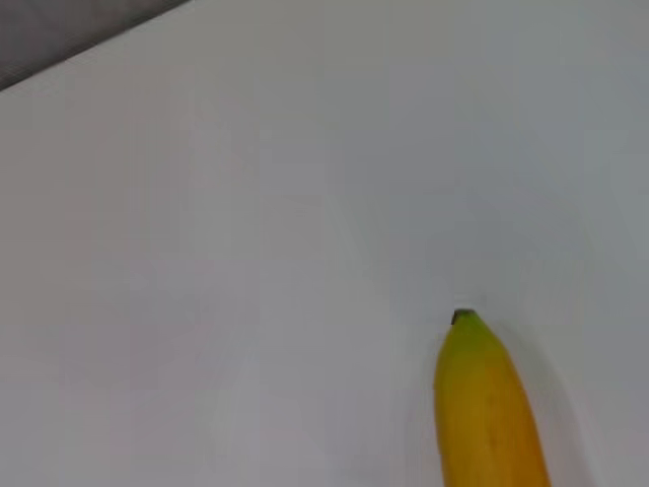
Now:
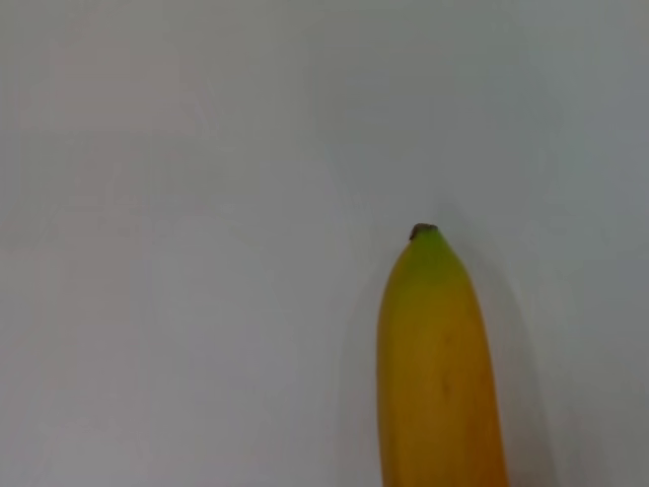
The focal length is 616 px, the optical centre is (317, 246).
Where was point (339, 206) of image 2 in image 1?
[405, 362]
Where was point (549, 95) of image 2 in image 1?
[585, 257]
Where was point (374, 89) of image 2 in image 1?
[428, 257]
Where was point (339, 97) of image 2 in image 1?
[398, 266]
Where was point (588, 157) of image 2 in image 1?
[629, 311]
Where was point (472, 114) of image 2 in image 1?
[517, 275]
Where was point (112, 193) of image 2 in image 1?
[206, 357]
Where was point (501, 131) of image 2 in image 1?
[546, 290]
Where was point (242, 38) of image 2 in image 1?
[313, 220]
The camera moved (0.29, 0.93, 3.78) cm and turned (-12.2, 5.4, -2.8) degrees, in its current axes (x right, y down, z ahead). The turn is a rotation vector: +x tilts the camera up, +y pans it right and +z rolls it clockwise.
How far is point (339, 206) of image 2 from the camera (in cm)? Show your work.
Same point in image 1: (405, 362)
Lens distortion: small
Corrected for the turn = (405, 362) rotated by (12.2, -5.4, 2.8) degrees = (343, 232)
Disparity in y = 232 - 206 = 26 px
Pixels from centre = 232 - 246 = -14 px
Depth = (focal length * move down - pixels from centre * move ahead) / disparity = (616 * 0.93 - (-14) * 3.78) / 26 = (572.88 - (-52.92)) / 26 = 625.8 / 26 = 24.1 cm
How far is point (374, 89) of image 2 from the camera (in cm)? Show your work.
Same point in image 1: (428, 257)
Lens distortion: small
Corrected for the turn = (428, 257) rotated by (12.2, -5.4, 2.8) degrees = (373, 129)
Disparity in y = 129 - 89 = 40 px
Pixels from centre = 129 - 246 = -117 px
Depth = (focal length * move down - pixels from centre * move ahead) / disparity = (616 * 0.93 - (-117) * 3.78) / 40 = (572.88 - (-442.26)) / 40 = 1015.14 / 40 = 25.4 cm
